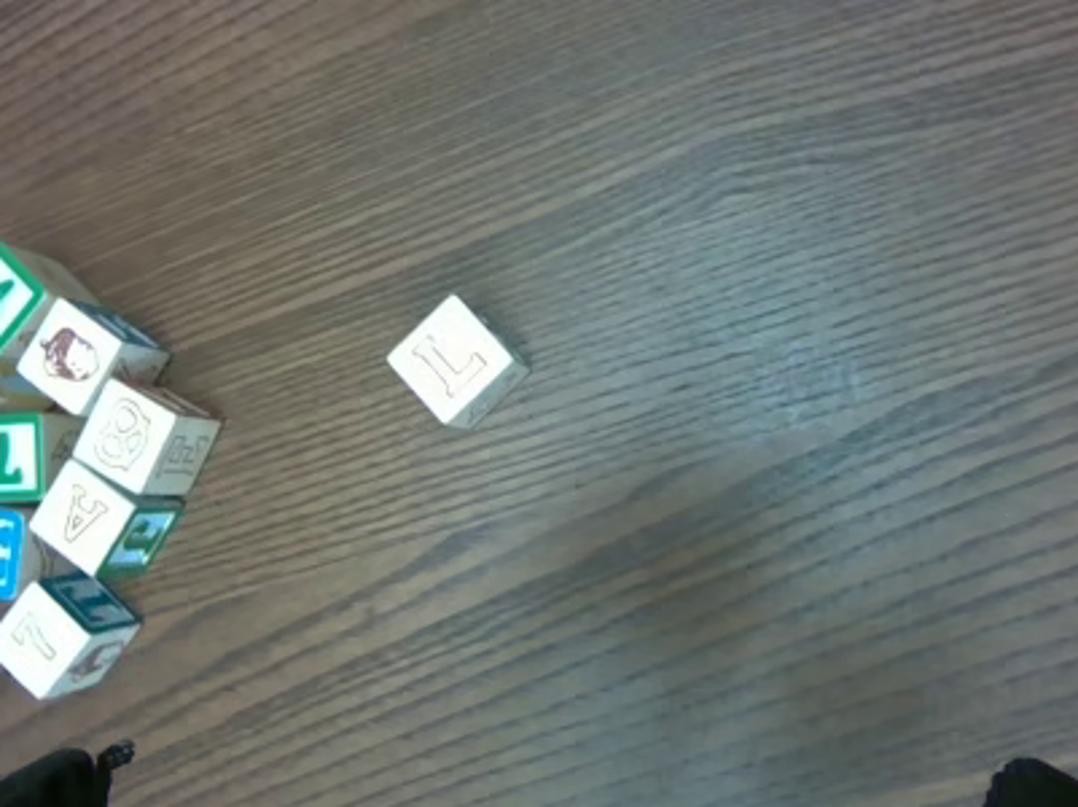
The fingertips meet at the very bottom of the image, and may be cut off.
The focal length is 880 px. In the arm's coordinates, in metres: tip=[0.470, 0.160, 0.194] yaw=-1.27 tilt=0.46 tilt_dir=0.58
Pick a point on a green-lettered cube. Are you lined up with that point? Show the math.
Green-lettered cube: at (17, 442)
Going straight down, the gripper lands at: (651, 590)
Error right in the image ≈ -0.215 m
Error up in the image ≈ 0.050 m
Image right, in the arm's axes = (cos(yaw), sin(yaw)) = (cos(-1.27), sin(-1.27)) = (0.296, -0.955)
Image up, in the arm's axes = (-sin(yaw), cos(yaw)) = (0.955, 0.296)
Move = error right * image right + error up * image up = -0.215 * (0.296, -0.955) + 0.050 * (0.955, 0.296) = (-0.016, 0.220) m
Target = tip + move = (0.470, 0.160) + (-0.016, 0.220) = (0.454, 0.380) m
Length of the move = sqrt((-0.016)^2 + 0.220^2) = 0.221 m
Lined up (within 0.02 m)? 0.221 >= 0.02, so no
